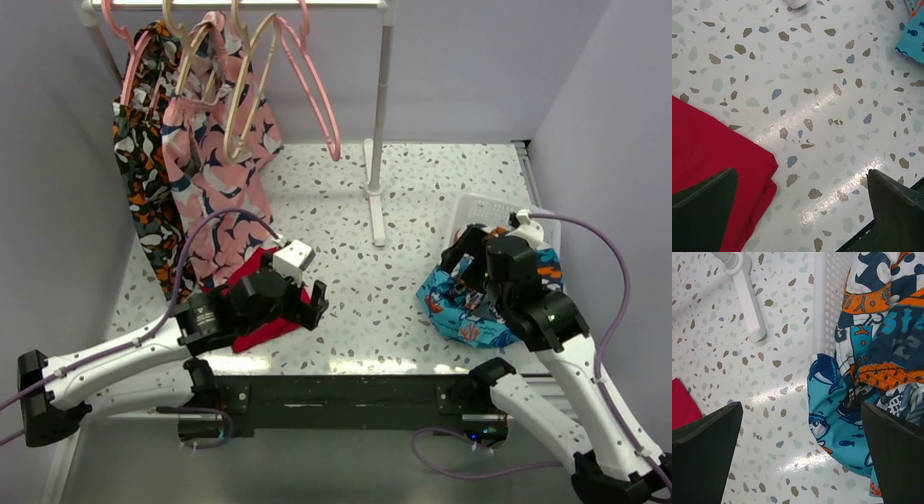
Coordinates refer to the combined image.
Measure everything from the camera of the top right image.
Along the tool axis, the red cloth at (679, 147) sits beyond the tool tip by 10.2 centimeters.
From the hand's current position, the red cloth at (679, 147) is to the left.
